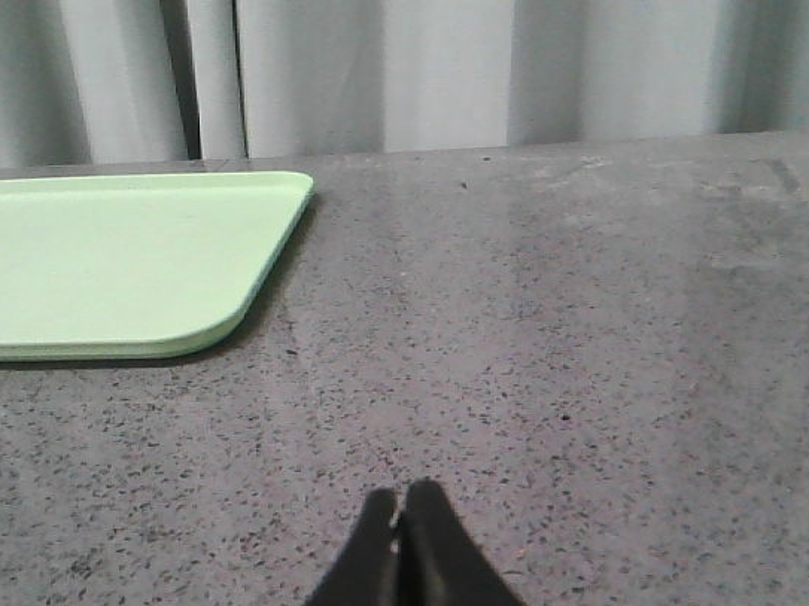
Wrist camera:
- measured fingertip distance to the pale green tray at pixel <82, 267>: 36.3 centimetres
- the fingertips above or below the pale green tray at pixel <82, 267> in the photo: below
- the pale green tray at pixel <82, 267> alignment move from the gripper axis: left: 18.5 centimetres and down: 3.8 centimetres
